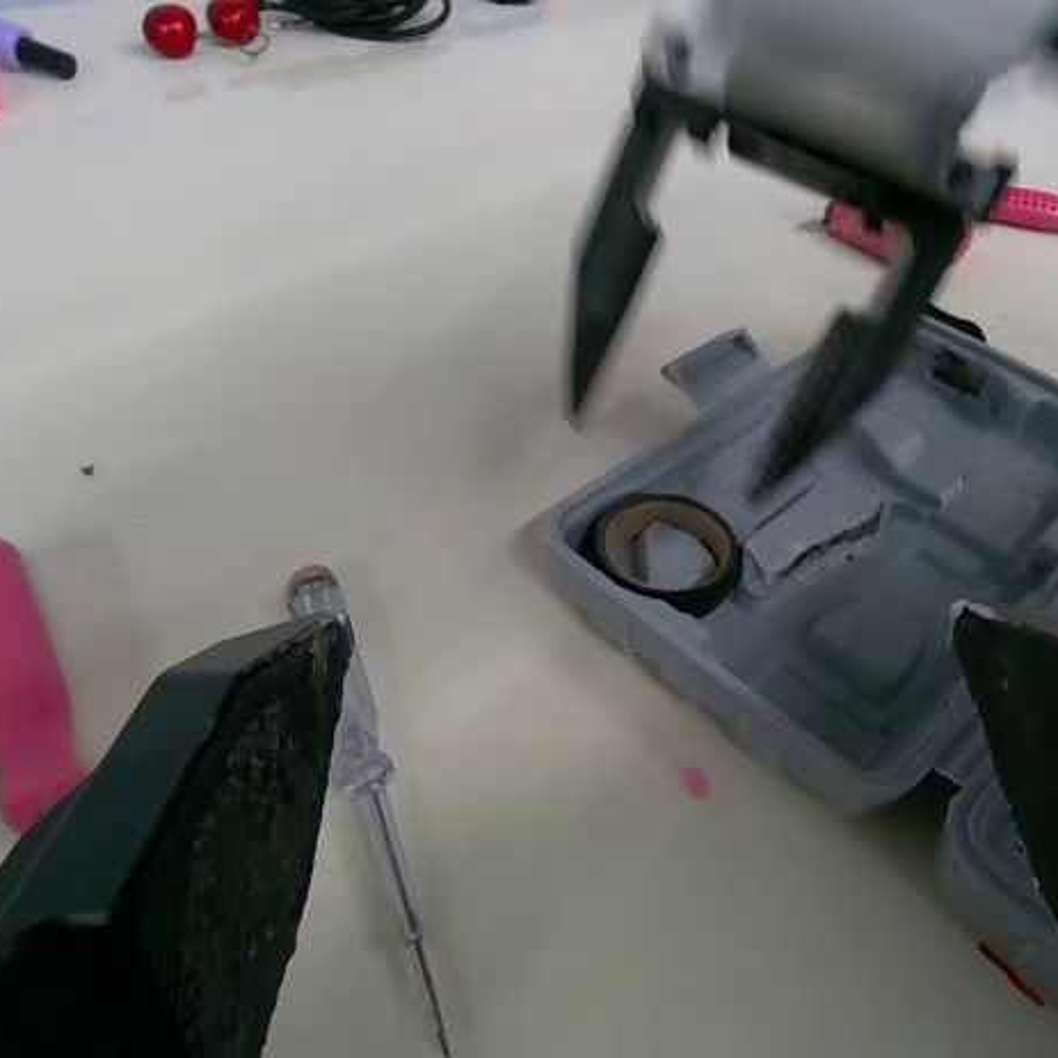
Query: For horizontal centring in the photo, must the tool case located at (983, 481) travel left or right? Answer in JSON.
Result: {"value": "left"}
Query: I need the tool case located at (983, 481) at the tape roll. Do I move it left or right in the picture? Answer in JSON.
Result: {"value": "left"}
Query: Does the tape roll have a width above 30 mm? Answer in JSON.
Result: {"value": true}
